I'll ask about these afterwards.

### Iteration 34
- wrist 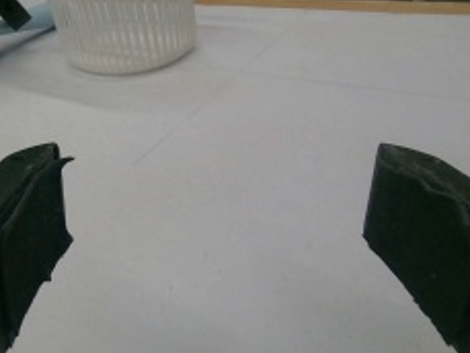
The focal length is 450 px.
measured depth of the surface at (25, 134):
302mm
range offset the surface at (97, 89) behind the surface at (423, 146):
96mm
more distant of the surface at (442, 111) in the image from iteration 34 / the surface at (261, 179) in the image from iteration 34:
the surface at (442, 111) in the image from iteration 34

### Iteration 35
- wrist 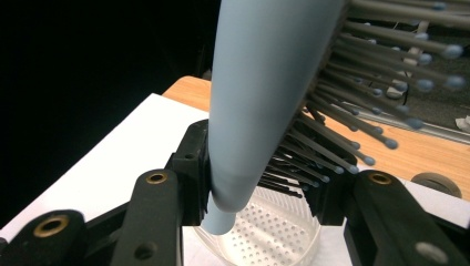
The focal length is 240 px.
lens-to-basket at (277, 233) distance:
291mm
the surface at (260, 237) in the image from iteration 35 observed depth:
293mm
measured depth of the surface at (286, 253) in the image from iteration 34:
197mm

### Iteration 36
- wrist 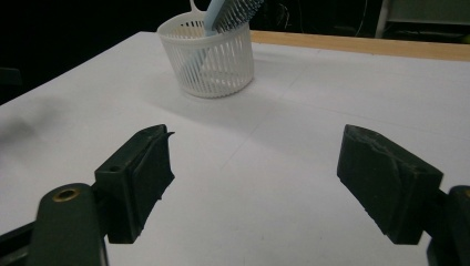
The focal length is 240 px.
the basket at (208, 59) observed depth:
305mm
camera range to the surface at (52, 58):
902mm
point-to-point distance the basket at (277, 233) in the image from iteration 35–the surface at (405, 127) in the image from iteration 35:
257mm
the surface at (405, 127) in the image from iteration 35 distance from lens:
366mm
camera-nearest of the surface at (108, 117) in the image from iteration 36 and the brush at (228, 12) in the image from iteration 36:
the brush at (228, 12) in the image from iteration 36
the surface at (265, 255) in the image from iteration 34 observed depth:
197mm
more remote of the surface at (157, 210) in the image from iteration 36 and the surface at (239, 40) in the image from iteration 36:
the surface at (239, 40) in the image from iteration 36
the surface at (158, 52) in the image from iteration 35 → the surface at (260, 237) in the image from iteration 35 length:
1165mm
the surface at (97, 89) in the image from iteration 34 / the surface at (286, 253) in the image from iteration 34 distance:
226mm
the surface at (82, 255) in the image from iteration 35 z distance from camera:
57mm
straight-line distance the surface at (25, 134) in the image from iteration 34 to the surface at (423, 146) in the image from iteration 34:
254mm
